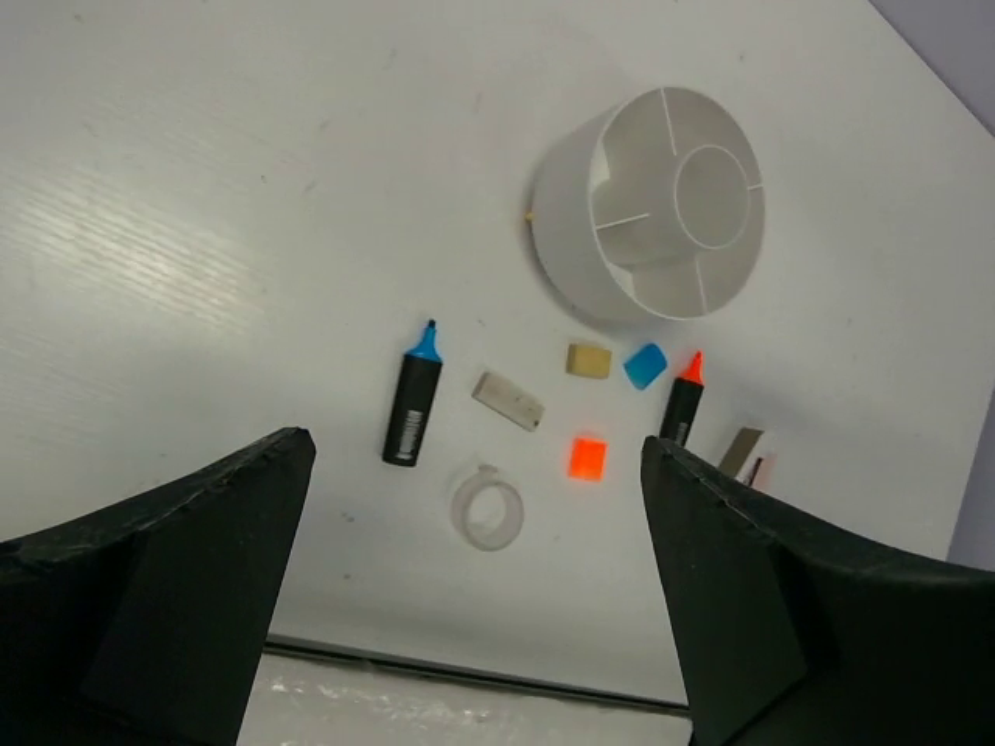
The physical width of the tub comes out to 16 cm.
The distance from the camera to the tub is 37 cm.
